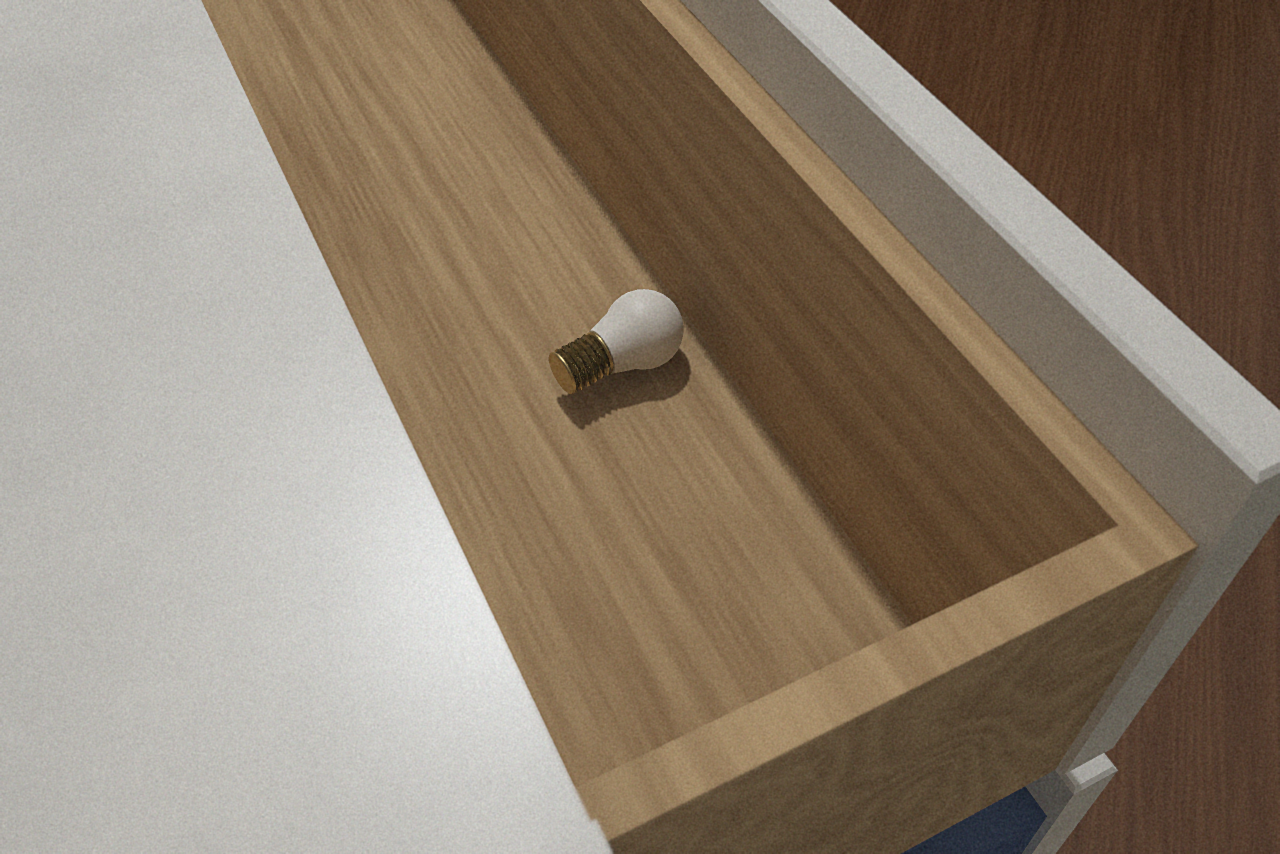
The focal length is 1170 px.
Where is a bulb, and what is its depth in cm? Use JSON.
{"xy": [621, 341], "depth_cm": 28.4}
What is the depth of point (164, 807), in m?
0.111
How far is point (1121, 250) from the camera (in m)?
1.037
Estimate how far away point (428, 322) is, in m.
0.312
